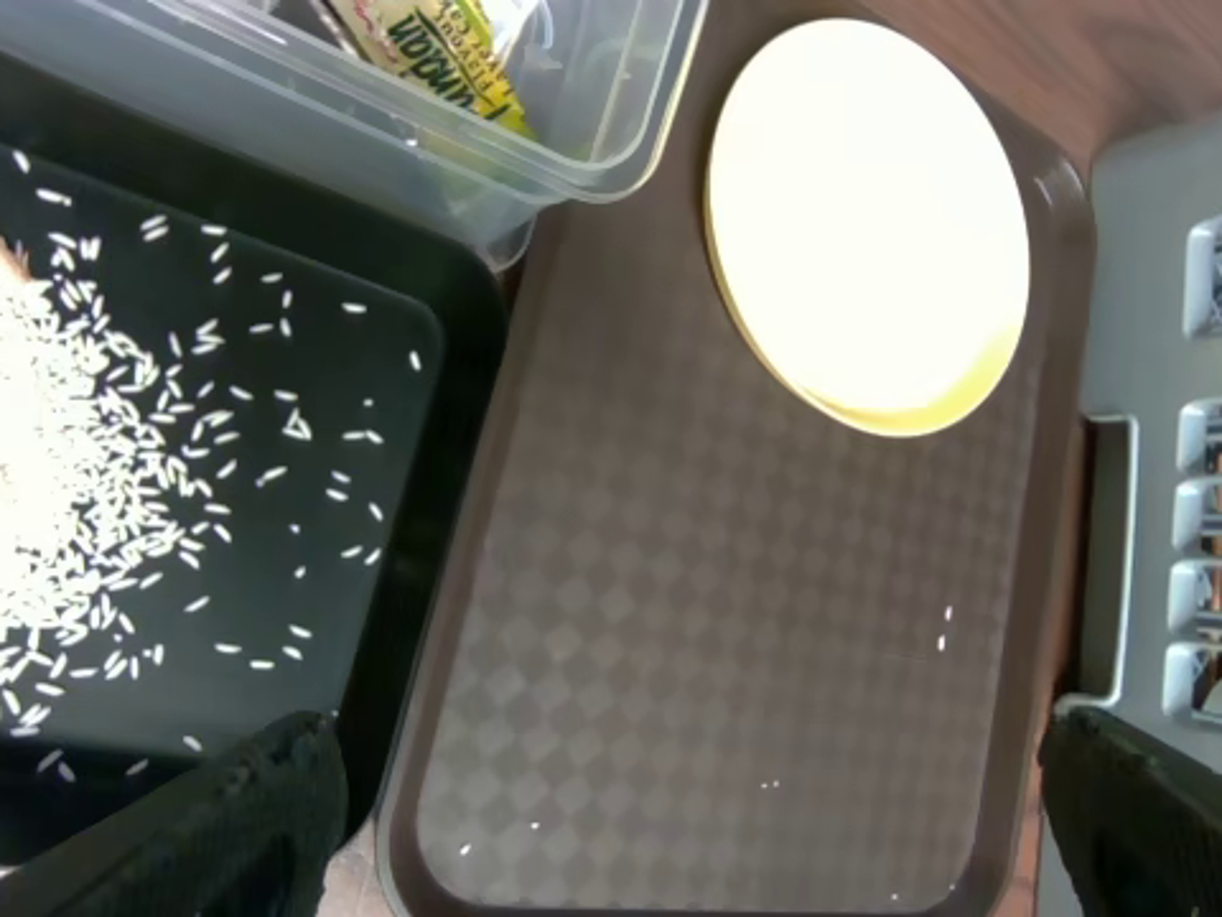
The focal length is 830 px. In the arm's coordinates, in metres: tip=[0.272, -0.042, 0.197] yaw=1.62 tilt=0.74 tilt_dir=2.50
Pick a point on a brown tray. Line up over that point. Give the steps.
Brown tray: at (734, 635)
Going straight down, the gripper lands at: (370, 608)
Gap right in the picture: about 0.141 m
Gap up in the picture: about -0.015 m
Picture right, in the arm's axes = (cos(yaw), sin(yaw)) = (cos(1.62), sin(1.62)) = (-0.049, 0.999)
Picture up, in the arm's axes = (-sin(yaw), cos(yaw)) = (-0.999, -0.049)
Move = gap right * picture right + gap up * picture up = 0.141 * (-0.049, 0.999) + (-0.015) * (-0.999, -0.049) = (0.008, 0.142) m
Goal = tip + move = (0.272, -0.042) + (0.008, 0.142) = (0.280, 0.100) m
Distance to move = sqrt(0.008^2 + 0.142^2) = 0.142 m
Already lined up (within 0.02 m)? 0.142 >= 0.02, so no
